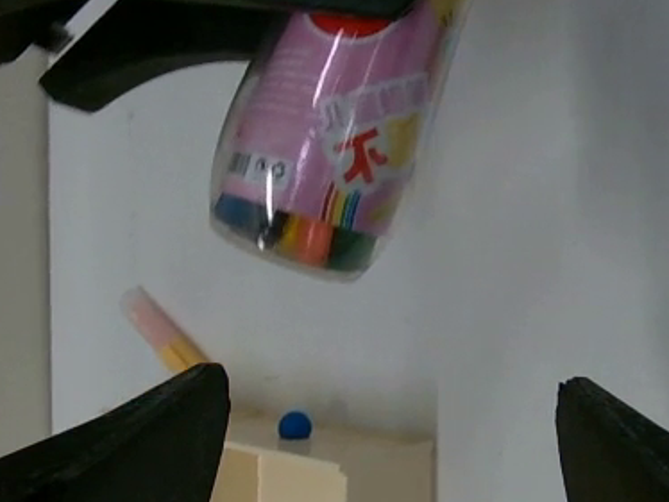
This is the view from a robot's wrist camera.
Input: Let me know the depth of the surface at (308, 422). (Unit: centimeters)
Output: About 39.5 centimeters from the camera.
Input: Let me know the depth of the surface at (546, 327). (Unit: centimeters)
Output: About 32.8 centimeters from the camera.
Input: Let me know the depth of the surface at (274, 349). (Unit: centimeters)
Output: About 46.3 centimeters from the camera.
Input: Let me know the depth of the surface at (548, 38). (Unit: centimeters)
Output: About 33.6 centimeters from the camera.
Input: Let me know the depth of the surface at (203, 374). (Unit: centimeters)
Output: About 14.5 centimeters from the camera.
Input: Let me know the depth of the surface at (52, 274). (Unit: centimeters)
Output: About 68.4 centimeters from the camera.
